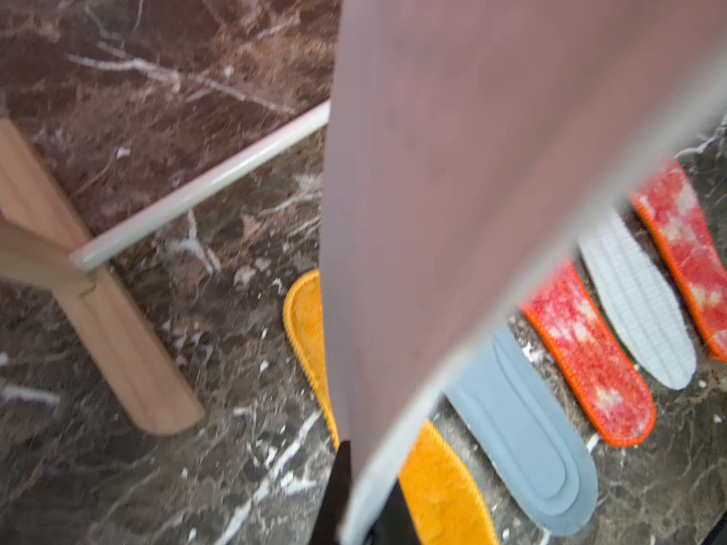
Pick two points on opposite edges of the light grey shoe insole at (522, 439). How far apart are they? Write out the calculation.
Real size: about 6.4 cm
Edge pixels: (491, 460), (564, 412)
Size in the image = sqrt((564 - 491)^2 + (460 - 412)^2) = 87 px
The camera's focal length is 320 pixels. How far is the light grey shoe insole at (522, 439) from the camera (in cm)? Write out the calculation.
Distance from the camera = focal length * real size / size in the image = 320 * 6.4 / 87 = 23.5 cm
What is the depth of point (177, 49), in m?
0.26
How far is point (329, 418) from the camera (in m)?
0.21
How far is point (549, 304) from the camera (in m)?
0.25
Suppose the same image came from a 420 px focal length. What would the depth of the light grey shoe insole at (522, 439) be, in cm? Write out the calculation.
Distance from the camera = focal length * real size / size in the image = 420 * 6.4 / 87 = 30.9 cm
